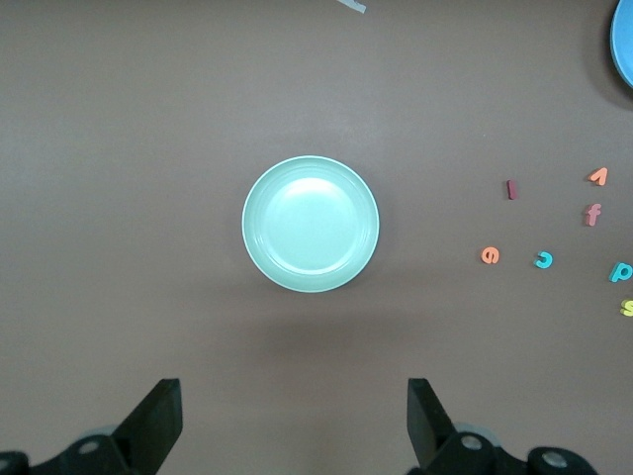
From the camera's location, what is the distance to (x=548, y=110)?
0.549 meters

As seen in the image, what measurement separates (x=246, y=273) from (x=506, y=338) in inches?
16.35

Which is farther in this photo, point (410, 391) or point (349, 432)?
point (349, 432)

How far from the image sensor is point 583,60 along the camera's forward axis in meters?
0.539

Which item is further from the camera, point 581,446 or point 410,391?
point 581,446

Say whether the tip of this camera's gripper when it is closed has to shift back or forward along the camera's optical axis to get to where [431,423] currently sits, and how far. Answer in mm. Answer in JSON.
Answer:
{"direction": "back", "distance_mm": 47}

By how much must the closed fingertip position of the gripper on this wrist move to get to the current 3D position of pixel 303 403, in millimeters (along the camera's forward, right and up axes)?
(448, -16, -196)

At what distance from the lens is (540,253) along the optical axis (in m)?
0.574

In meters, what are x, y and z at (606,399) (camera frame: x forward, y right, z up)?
(0.599, 0.452, -0.248)

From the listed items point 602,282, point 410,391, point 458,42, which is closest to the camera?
point 410,391

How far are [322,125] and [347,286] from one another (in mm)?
244

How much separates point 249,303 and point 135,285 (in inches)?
7.18

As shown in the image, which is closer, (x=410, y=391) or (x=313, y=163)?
(x=410, y=391)

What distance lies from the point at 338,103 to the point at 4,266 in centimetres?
57.9

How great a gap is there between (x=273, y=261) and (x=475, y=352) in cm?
34.4

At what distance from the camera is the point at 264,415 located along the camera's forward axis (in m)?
0.617

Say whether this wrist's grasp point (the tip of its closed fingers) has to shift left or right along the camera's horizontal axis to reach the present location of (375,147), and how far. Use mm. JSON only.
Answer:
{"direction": "right", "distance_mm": 92}

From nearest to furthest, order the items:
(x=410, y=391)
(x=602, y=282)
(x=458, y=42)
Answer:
(x=410, y=391) < (x=458, y=42) < (x=602, y=282)

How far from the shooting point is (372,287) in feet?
1.928

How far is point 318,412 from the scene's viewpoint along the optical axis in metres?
0.613

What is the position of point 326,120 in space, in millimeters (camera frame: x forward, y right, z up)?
(560, 11, 178)

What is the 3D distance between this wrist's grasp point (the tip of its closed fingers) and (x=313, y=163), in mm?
428

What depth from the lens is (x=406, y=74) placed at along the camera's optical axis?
0.548 metres

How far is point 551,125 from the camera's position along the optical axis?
55.1cm

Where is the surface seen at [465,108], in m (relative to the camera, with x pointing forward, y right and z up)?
(0.552, 0.211, 0.193)

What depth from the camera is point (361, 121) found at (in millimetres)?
559

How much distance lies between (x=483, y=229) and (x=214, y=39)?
19.00 inches
